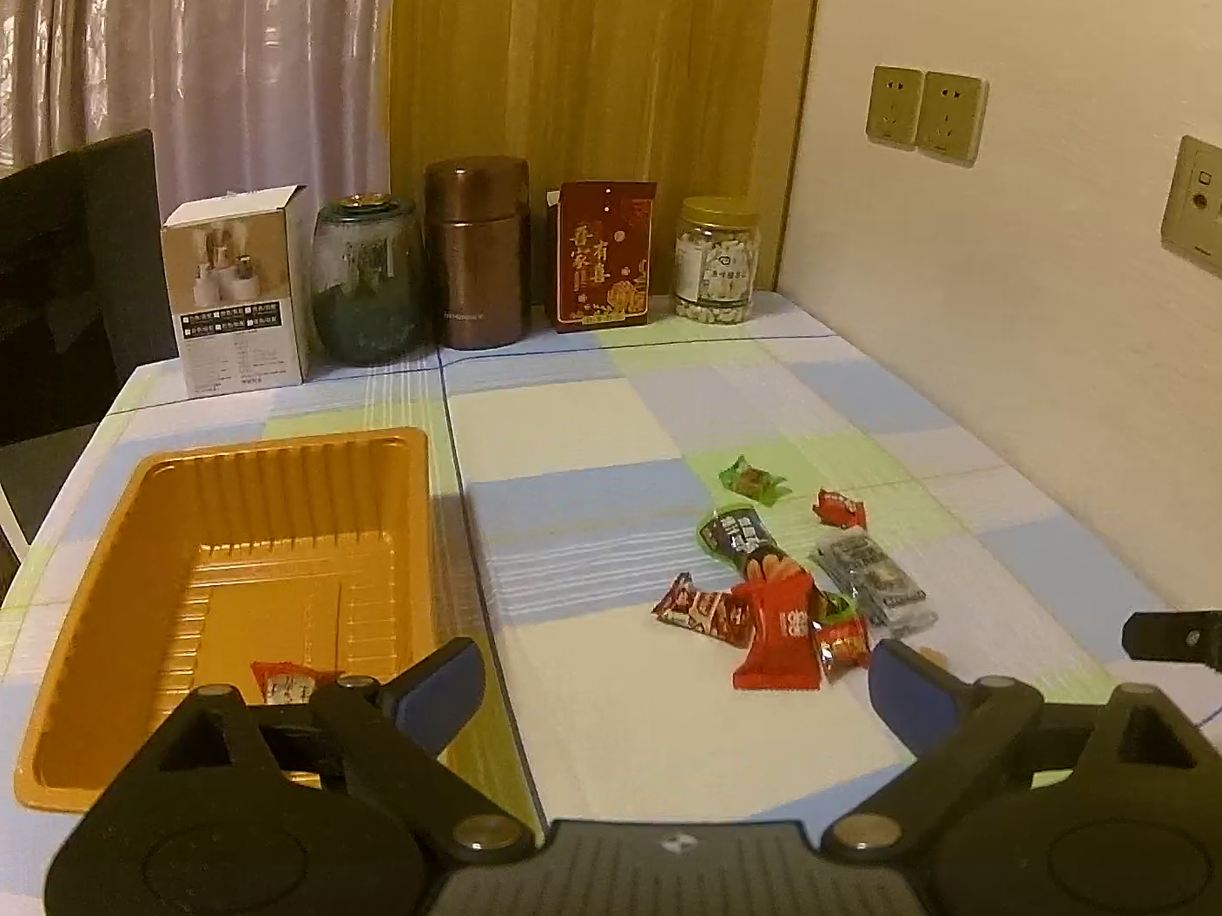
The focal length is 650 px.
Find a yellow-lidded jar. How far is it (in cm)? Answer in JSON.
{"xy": [716, 239], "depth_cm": 70.0}
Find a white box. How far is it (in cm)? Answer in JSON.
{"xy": [234, 250], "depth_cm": 46.1}
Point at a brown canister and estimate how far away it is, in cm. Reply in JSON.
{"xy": [475, 200], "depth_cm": 57.2}
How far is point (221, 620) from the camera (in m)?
0.318
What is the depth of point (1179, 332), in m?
0.363
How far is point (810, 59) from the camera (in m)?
0.691
